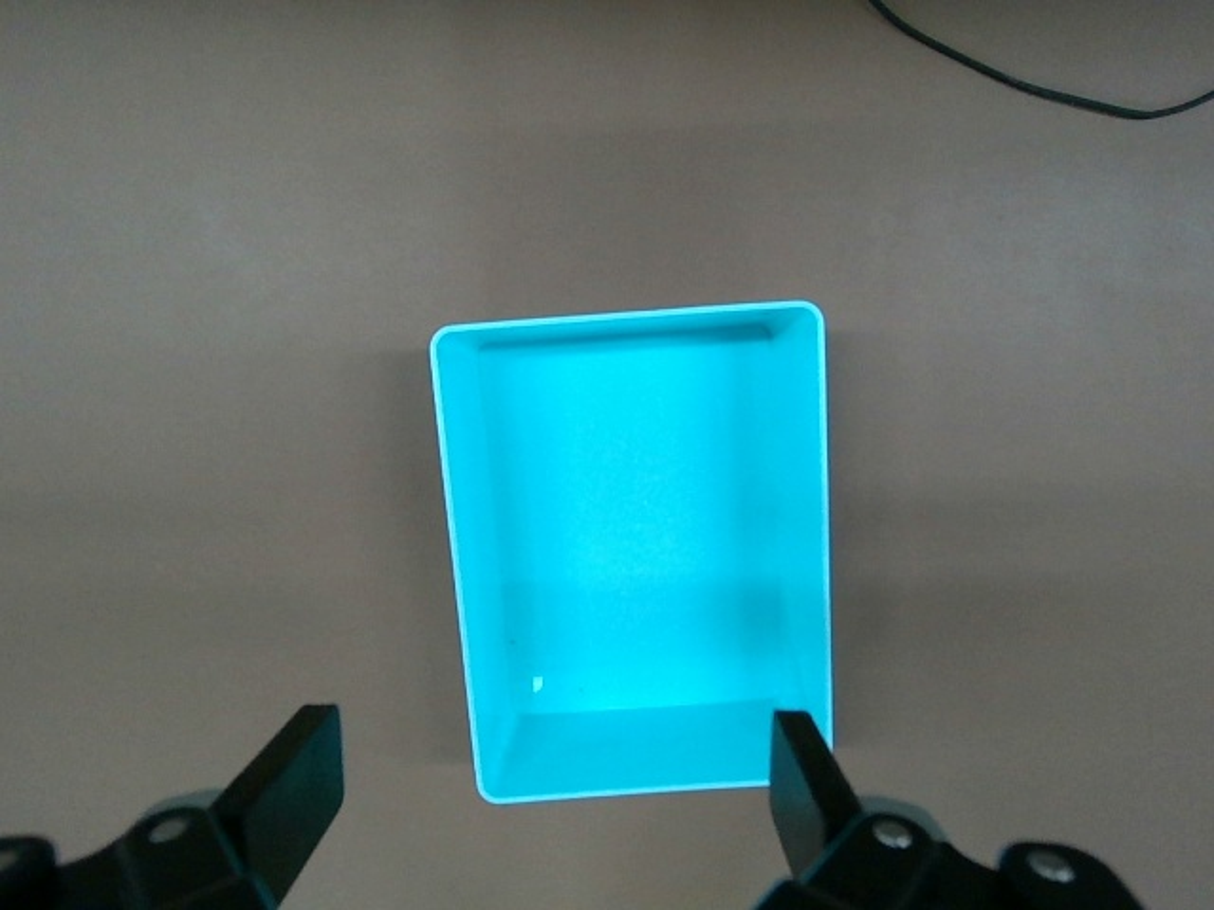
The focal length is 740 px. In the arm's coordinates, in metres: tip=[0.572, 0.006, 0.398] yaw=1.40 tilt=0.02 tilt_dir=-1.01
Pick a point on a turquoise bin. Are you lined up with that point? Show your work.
Turquoise bin: pixel (634, 455)
Where the gripper would land: (598, 470)
Gap right in the image ≈ 0.027 m
Gap up in the image ≈ 0.011 m
Image right, in the arm's axes = (cos(yaw), sin(yaw)) = (cos(1.40), sin(1.40)) = (0.170, 0.985)
Image up, in the arm's axes = (-sin(yaw), cos(yaw)) = (-0.985, 0.170)
Move = gap right × image right + gap up × image up = 0.027 × (0.170, 0.985) + 0.011 × (-0.985, 0.170) = (-0.006, 0.028) m
Target = tip + move = (0.572, 0.006) + (-0.006, 0.028) = (0.566, 0.034) m
Length of the move = √((-0.006)² + 0.028²) = 0.029 m
Lined up (within 0.02 m)? 0.029 ≥ 0.02, so no
